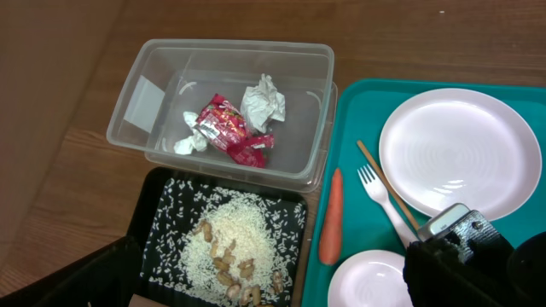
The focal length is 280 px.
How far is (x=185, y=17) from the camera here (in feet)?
1.944

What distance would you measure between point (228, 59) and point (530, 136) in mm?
425

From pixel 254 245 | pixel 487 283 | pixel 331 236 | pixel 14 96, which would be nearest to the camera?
pixel 487 283

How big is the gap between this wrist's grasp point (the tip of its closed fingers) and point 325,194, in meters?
0.307

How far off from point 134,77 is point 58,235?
0.329 m

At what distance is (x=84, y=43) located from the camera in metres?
0.593

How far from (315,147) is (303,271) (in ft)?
0.580

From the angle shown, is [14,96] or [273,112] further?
[14,96]

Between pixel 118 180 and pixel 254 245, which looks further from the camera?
pixel 118 180

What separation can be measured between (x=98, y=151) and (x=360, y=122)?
491 millimetres

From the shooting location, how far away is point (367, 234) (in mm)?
374

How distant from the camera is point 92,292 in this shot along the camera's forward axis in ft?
0.234

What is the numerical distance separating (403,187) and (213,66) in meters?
0.356

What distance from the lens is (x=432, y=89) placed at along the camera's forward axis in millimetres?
390

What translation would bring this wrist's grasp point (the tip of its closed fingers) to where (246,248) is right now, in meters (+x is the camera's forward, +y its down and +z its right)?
(0.305, 0.103, -0.038)

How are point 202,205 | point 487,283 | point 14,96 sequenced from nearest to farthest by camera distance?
point 487,283, point 202,205, point 14,96

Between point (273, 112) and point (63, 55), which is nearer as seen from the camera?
point (273, 112)

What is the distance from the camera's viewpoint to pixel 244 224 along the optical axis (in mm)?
418

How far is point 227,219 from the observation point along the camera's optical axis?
42.6 cm

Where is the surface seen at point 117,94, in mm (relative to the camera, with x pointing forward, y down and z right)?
(572, -125, -326)

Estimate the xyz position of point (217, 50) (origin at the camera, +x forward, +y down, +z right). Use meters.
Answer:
(0.421, -0.158, -0.086)

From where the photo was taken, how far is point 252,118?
1.385ft

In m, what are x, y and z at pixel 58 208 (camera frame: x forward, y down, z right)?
(0.519, 0.102, -0.409)

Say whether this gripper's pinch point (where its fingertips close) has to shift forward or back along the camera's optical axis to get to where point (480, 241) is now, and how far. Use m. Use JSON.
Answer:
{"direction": "forward", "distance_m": 0.115}

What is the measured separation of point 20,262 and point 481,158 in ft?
2.548

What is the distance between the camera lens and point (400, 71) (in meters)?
0.436

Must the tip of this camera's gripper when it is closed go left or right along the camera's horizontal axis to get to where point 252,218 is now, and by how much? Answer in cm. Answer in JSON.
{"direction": "left", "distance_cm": 3.2}
